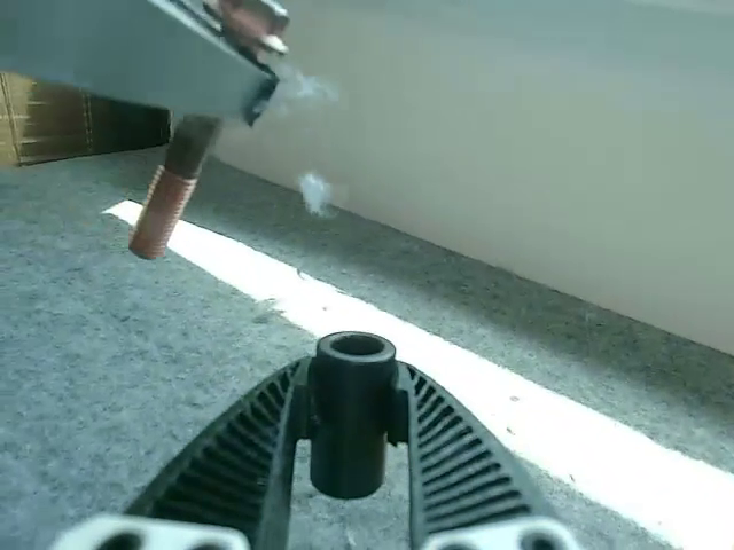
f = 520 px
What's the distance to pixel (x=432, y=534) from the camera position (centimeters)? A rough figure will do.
8 cm
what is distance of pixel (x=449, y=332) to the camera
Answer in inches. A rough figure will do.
16 in
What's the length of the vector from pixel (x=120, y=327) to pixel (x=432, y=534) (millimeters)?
337 mm
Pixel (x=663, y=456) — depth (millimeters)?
310 mm
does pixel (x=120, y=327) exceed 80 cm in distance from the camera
No
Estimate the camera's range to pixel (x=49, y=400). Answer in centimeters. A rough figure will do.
29 cm
